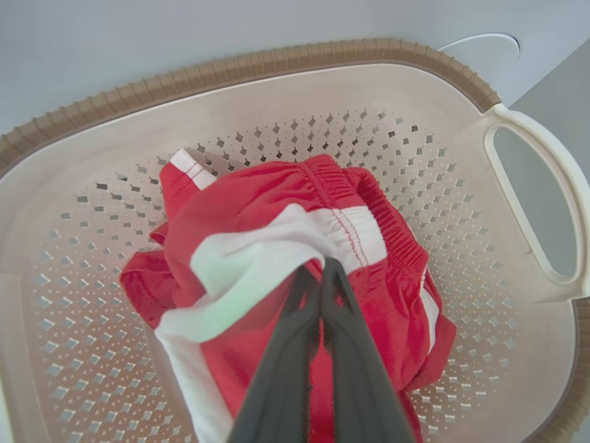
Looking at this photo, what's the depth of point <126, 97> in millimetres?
195
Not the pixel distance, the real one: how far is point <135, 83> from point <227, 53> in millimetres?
60
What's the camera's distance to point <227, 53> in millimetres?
205
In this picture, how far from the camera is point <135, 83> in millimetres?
197
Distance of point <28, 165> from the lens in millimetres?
198
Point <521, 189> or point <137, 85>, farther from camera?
point <521, 189>
